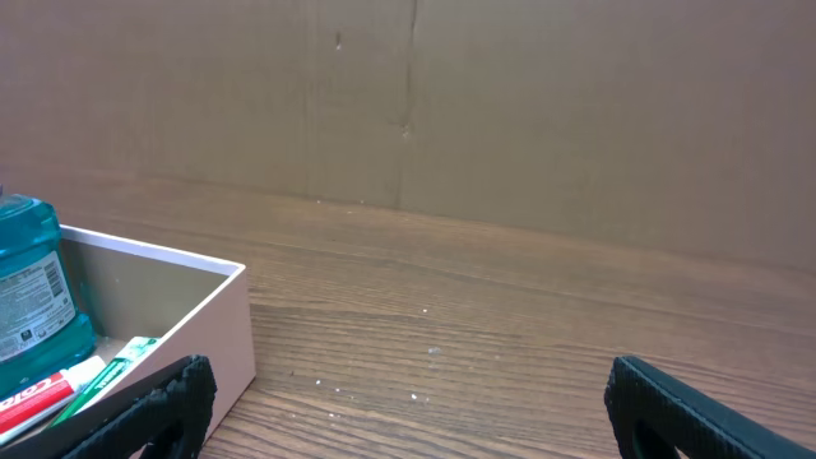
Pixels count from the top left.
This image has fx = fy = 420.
(1) If the end effector travels 8 cm straight along where it's pointed, does it stop short of the blue mouthwash bottle at [28, 296]? Answer yes or no.
Solution: yes
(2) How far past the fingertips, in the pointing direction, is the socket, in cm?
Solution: not in this picture
(3) Give the pixel coordinates of any container.
Solution: [232, 337]
